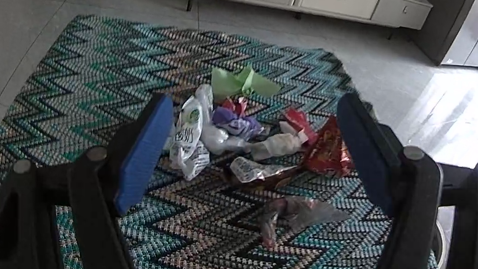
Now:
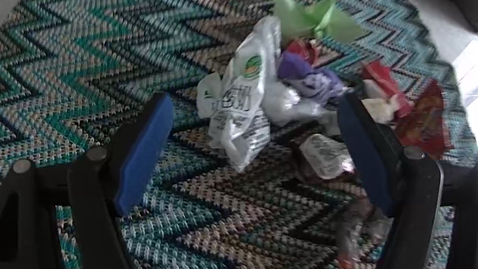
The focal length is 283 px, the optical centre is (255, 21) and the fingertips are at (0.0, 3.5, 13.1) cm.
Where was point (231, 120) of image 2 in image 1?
[181, 148]
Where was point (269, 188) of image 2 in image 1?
[211, 195]
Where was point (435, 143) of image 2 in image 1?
[336, 160]
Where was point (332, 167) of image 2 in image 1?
[249, 176]
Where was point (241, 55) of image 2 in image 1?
[186, 109]
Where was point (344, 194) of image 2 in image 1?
[267, 198]
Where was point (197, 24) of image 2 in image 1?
[160, 91]
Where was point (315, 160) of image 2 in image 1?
[238, 172]
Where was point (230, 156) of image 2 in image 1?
[184, 172]
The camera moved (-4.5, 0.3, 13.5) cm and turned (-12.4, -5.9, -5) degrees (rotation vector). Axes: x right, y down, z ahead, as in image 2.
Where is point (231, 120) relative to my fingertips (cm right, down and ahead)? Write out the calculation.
In image 1: (181, 148)
Lens distortion: too large to triangulate
Estimated depth ≈ 19.0 cm
Right of the camera ≈ -1.7 cm
Down from the camera ≈ 6.9 cm
Offset = (right, down, depth) - fingertips = (-1.7, 6.9, 19.0) - (0.0, 3.5, 13.1) = (-1.7, 3.4, 5.9) cm
Is that point where the fingertips would close? no
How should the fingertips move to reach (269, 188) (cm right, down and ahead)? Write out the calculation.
In image 1: (211, 195)
Lens distortion: too large to triangulate
Estimated depth ≈ 19.4 cm
Right of the camera ≈ 1.1 cm
Down from the camera ≈ 13.1 cm
Offset = (right, down, depth) - fingertips = (1.1, 13.1, 19.4) - (0.0, 3.5, 13.1) = (1.1, 9.6, 6.3) cm
Is that point where the fingertips would close? no
